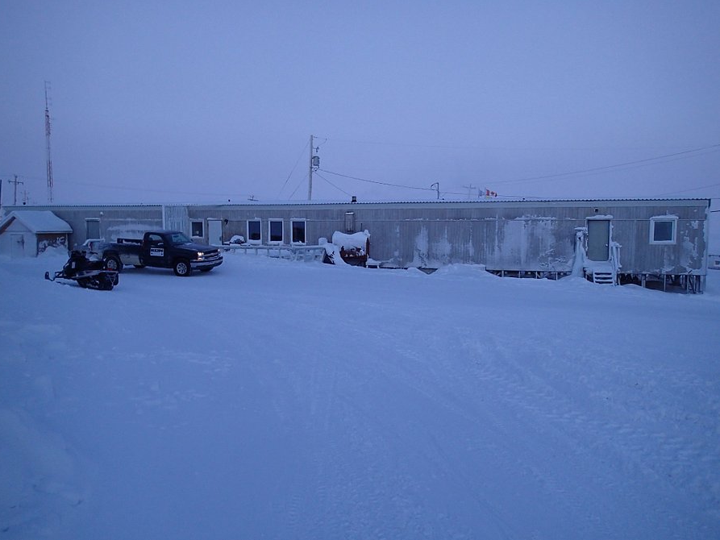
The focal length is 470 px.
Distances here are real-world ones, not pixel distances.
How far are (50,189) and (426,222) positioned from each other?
31.5m

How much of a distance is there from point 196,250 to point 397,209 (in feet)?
32.8

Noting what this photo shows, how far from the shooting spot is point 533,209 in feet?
70.2

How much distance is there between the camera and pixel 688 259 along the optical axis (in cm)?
2013

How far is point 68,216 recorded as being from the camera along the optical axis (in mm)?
29497

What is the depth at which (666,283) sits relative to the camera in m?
21.4

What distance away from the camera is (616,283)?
66.0ft

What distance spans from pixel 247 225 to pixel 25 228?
1351cm

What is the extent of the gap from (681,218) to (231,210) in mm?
21827

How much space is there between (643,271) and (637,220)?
2.25 metres

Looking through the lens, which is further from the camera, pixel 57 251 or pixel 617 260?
pixel 57 251

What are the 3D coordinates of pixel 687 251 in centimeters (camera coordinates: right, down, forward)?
(1397, -81, 2005)

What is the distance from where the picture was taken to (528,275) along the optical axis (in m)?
22.1

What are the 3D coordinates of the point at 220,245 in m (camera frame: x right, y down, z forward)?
(-7.57, -1.34, 25.43)

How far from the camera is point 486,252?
22.0 metres

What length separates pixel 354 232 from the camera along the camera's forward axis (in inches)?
935

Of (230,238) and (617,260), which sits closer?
(617,260)

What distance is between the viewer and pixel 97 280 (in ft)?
43.8

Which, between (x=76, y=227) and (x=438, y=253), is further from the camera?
(x=76, y=227)

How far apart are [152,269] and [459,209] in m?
14.0

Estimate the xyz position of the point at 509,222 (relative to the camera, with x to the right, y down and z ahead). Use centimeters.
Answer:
(688, -221, 2166)
